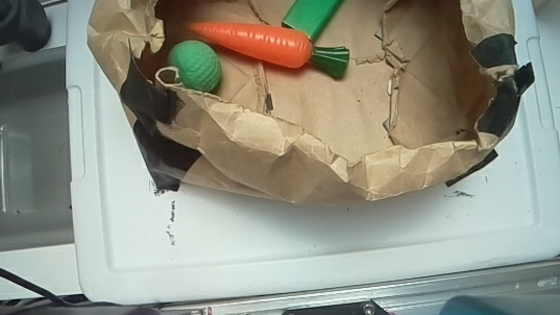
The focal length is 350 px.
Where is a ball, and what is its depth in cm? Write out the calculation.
Pixel: (195, 66)
Endpoints: (168, 58), (221, 71)
Size in the image = sqrt((221 - 168)^2 + (71 - 58)^2) = 55 px
Real size ≈ 3.9 cm
Distance = focal length * real size / size in the image = 350 * 3.9 / 55 = 24.8 cm
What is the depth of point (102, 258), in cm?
27.9
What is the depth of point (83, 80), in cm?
28.9
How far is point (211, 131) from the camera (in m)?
0.168
